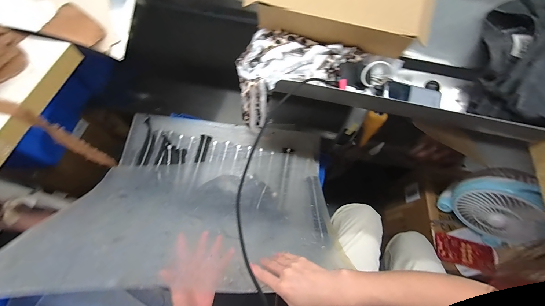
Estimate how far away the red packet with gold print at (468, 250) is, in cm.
69.7
